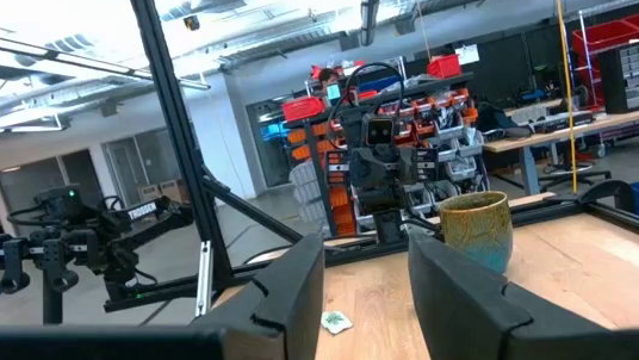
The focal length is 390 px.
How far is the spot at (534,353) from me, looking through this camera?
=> 0.051 m
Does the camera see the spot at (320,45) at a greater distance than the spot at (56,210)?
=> yes
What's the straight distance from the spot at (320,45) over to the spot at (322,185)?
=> 3.293 m
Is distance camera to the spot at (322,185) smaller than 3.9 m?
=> yes
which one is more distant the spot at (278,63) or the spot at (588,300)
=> the spot at (278,63)
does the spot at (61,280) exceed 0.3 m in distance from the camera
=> yes
